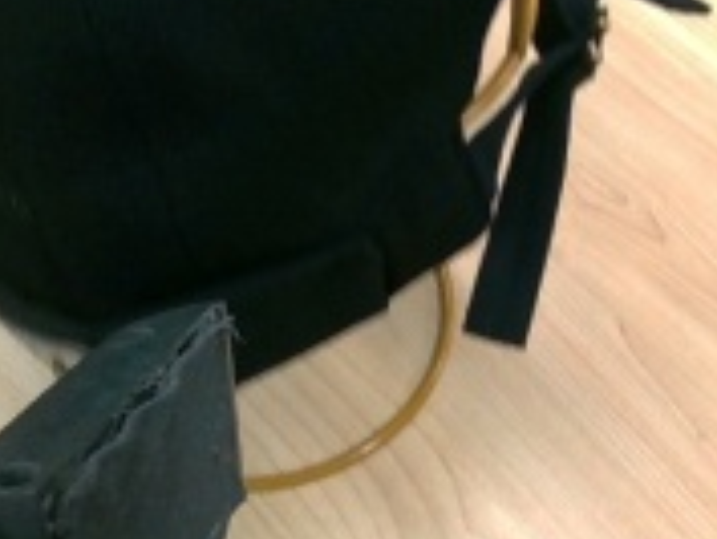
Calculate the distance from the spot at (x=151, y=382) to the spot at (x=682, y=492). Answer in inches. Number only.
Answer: 11.5
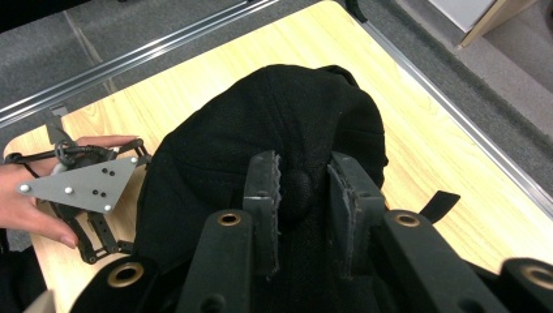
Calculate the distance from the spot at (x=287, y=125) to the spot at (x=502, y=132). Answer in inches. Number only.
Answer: 55.1
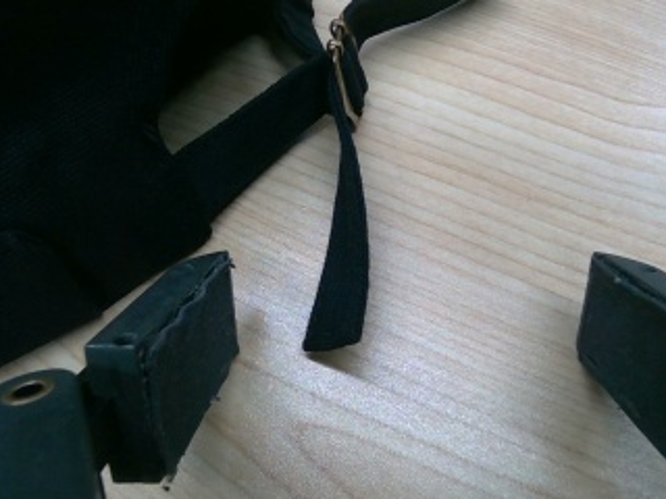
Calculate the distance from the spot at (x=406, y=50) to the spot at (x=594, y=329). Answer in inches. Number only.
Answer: 4.3
